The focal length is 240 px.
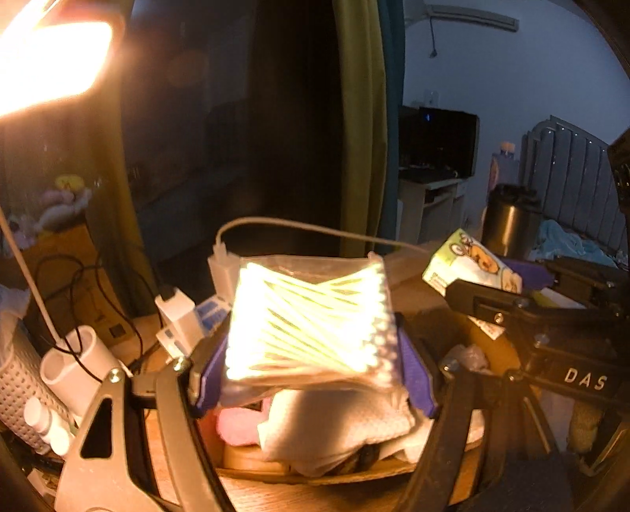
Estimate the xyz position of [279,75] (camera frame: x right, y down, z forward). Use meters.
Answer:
(-0.107, -0.568, 0.605)

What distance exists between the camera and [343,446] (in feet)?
0.382

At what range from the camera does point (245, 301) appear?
99 millimetres

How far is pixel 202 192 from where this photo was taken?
22.38 inches

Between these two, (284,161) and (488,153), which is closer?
(284,161)

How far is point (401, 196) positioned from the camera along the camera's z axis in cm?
105.0

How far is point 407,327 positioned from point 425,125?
1.770 m

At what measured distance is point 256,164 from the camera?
67.2 cm

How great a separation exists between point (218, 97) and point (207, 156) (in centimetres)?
16.9

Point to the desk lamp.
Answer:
(51, 59)

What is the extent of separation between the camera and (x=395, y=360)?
0.088 m

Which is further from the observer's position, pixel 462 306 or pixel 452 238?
pixel 452 238

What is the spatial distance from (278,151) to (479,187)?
5.454 feet

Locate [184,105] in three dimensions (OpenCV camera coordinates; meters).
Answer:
(-0.319, -0.368, 0.450)

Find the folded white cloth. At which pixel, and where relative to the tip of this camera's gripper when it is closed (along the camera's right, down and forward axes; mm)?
(335,429), offset (15, 79, -5)

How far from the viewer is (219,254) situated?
0.865 feet

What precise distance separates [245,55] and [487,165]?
180.4 centimetres

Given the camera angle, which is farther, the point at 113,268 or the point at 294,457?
the point at 113,268

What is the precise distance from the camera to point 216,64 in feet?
1.548
